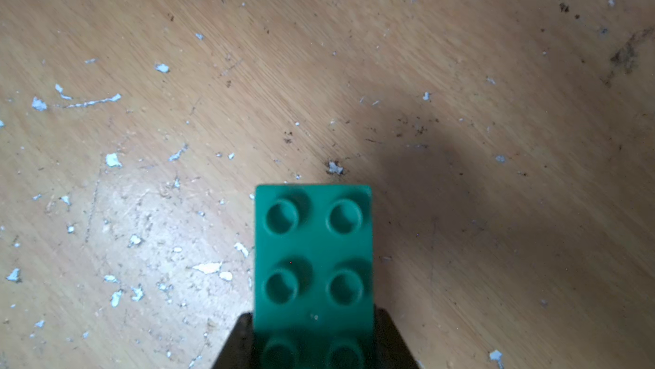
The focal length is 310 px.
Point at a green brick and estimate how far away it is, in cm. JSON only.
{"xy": [314, 256], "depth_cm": 8.2}
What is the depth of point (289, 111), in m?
0.161
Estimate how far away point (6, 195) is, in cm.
16.9
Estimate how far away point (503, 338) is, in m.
0.154
